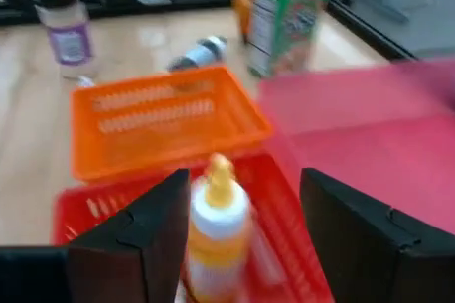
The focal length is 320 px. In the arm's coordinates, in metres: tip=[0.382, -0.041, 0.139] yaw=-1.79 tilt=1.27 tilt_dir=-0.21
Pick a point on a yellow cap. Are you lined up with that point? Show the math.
Yellow cap: at (220, 185)
Where the gripper would land if lowered straight down: below the picture
Error right in the picture ~ -0.008 m
Error up in the picture ~ 0.026 m
Picture right, in the arm's axes = (cos(yaw), sin(yaw)) = (cos(-1.79), sin(-1.79)) = (-0.217, -0.976)
Picture up, in the arm's axes = (-sin(yaw), cos(yaw)) = (0.976, -0.217)
Move = error right * picture right + error up * picture up = -0.008 * (-0.217, -0.976) + 0.026 * (0.976, -0.217) = (0.027, 0.002) m
New position = tip + move = (0.382, -0.041) + (0.027, 0.002) = (0.409, -0.039) m
Distance to move = sqrt(0.027**2 + 0.002**2) = 0.027 m
Lined up (within 0.02 m)? 0.027 >= 0.02, so no
